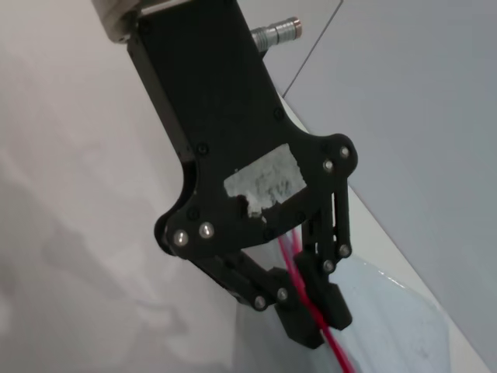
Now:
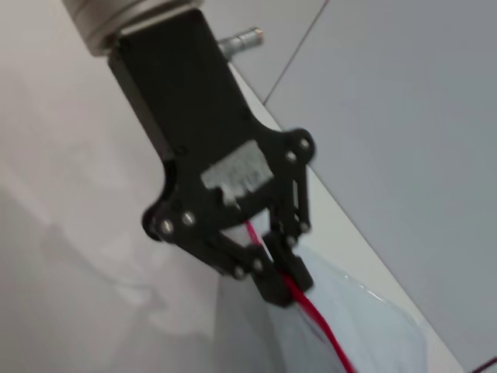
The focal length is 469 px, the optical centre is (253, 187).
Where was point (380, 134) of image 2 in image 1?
[402, 132]
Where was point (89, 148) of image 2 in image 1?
[106, 145]
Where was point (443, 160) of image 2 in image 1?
[469, 159]
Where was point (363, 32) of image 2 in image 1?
[385, 26]
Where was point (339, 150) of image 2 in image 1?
[359, 148]
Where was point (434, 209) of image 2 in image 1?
[458, 210]
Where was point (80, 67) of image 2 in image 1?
[97, 63]
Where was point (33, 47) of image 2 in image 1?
[50, 42]
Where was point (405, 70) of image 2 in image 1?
[430, 66]
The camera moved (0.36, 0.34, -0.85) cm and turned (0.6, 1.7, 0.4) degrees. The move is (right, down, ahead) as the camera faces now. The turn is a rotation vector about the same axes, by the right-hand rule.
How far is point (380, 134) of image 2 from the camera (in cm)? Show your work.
In image 1: (402, 132)
Lens distortion: small
Without the rotation = (402, 132) rotated by (-0.6, -1.7, -0.4) degrees = (386, 136)
Disparity in x = 386 − 380 = 6 px, too small to triangulate
Depth by eye ≈ 49.0 cm
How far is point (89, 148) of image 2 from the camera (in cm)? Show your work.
In image 1: (106, 145)
Lens distortion: small
Without the rotation = (106, 145) rotated by (-0.6, -1.7, -0.4) degrees = (90, 151)
Disparity in y = 151 − 148 = 3 px, too small to triangulate
Depth by eye ≈ 39.8 cm
